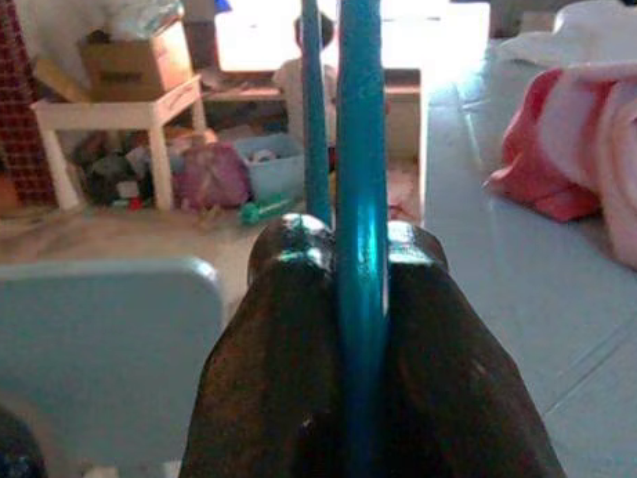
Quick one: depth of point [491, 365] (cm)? Roughly 6.2 centimeters from the viewpoint.
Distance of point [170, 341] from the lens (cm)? Close to 44.5 centimeters.
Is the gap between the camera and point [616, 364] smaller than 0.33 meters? Yes.
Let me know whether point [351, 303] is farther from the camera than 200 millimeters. No.
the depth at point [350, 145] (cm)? I'd estimate 7.2 centimeters.
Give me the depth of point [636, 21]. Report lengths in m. Close to 0.546 meters.
